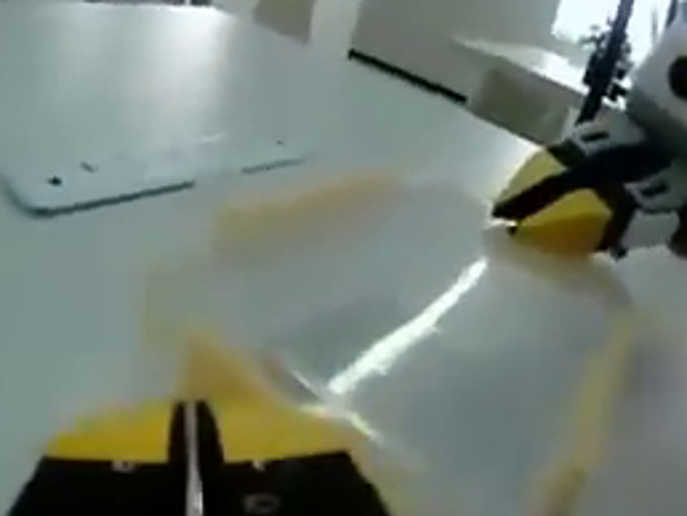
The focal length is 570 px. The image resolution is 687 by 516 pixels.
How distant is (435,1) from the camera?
4.973 meters

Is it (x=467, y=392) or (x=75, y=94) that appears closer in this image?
(x=467, y=392)

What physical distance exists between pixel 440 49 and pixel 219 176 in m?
5.181

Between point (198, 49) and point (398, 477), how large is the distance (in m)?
0.704

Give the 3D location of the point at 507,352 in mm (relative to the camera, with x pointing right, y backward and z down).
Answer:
(100, -326, 59)

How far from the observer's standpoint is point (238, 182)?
1.366 feet

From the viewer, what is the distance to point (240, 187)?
0.411m

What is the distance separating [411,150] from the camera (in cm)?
62.2

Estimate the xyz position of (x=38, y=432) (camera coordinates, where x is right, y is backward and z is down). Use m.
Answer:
(-0.106, -0.180, 0.070)

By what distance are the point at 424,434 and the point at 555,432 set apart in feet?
0.318

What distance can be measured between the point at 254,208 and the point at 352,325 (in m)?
0.130

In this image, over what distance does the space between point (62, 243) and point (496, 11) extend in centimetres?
522.2

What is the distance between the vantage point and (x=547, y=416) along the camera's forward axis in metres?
0.290

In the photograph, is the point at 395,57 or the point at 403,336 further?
the point at 395,57

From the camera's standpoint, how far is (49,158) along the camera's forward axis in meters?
0.347

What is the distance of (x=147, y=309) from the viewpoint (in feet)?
0.859

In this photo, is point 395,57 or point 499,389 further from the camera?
point 395,57

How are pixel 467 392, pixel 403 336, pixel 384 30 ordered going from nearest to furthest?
pixel 467 392 < pixel 403 336 < pixel 384 30

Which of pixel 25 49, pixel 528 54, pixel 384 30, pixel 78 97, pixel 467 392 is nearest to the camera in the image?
pixel 467 392

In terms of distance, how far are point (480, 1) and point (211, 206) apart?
5.156 meters

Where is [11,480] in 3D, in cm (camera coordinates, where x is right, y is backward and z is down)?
(-10.5, -15.8, 8.3)

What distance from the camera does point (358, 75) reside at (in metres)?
0.889

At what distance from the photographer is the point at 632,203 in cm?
25.2
